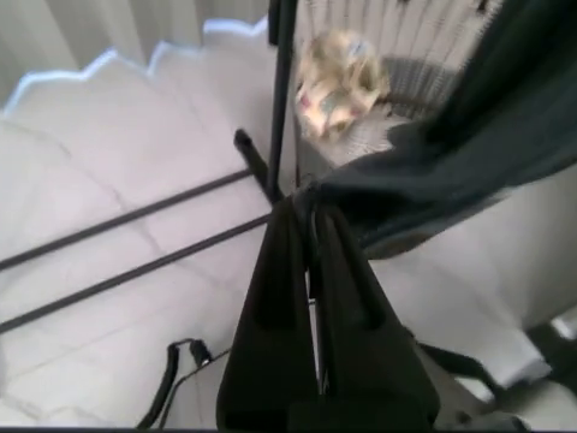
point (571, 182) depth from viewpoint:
106.9 centimetres
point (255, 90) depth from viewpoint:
116.2 centimetres
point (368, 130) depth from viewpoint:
55.3 centimetres
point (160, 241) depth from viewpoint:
89.3 centimetres
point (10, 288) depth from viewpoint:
80.4 centimetres
